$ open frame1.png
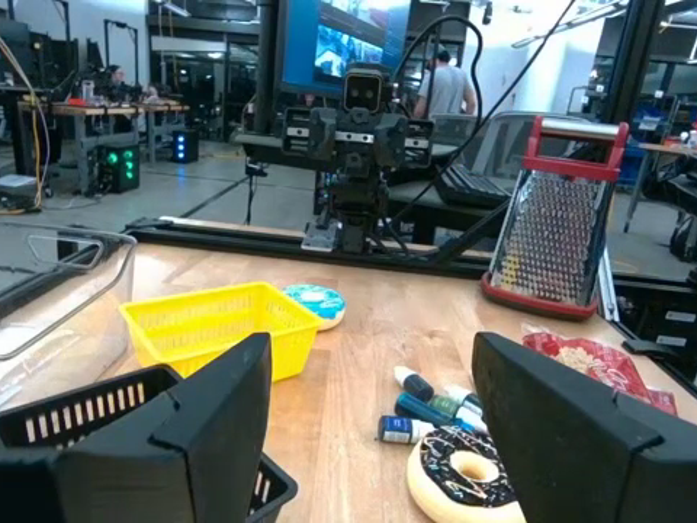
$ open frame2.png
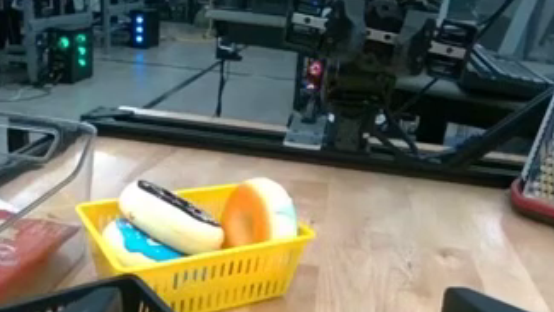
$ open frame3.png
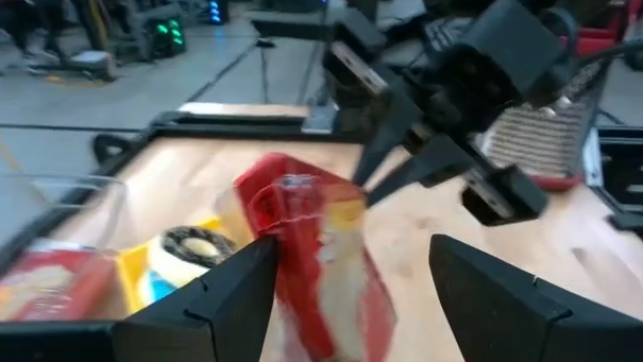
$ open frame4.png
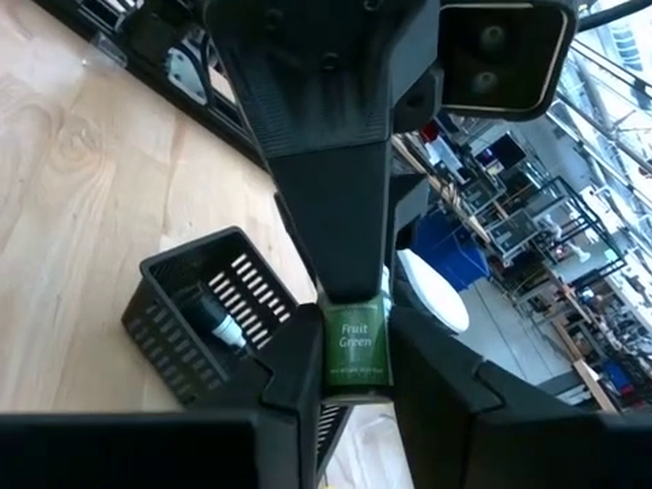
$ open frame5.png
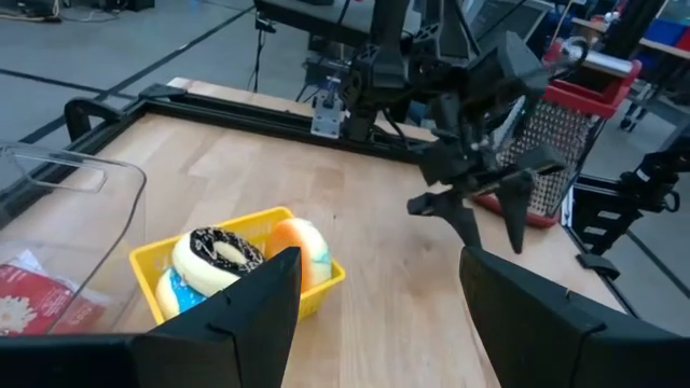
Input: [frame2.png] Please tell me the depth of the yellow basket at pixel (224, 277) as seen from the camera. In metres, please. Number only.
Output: 0.376
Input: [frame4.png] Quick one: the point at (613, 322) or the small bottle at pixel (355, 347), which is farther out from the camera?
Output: point at (613, 322)
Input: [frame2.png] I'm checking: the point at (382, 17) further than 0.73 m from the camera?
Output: No
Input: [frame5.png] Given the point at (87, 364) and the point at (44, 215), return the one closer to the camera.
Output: point at (87, 364)
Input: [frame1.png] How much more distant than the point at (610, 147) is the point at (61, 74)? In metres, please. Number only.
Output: 3.153
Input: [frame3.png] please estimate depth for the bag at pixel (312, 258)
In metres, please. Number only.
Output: 0.107
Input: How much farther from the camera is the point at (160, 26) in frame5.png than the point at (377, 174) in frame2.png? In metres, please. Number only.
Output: 2.815
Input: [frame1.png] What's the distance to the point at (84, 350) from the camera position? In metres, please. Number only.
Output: 0.412
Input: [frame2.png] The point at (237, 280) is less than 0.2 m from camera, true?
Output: No
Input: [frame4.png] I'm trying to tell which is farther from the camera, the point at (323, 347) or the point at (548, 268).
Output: point at (548, 268)
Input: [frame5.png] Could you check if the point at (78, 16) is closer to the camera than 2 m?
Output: No
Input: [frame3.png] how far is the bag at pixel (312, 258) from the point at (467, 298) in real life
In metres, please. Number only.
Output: 0.045
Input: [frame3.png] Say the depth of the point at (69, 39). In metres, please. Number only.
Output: 3.898
